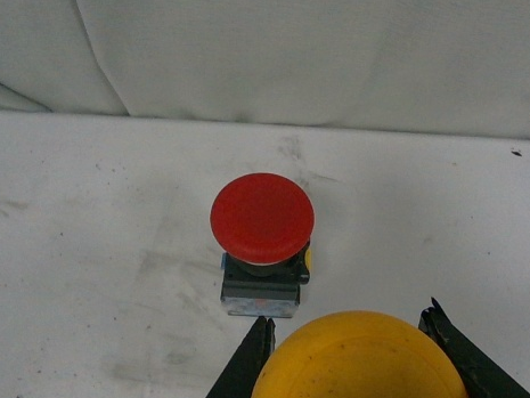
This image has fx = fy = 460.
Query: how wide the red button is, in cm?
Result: 3.7 cm
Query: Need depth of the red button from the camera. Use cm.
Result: 16.5 cm
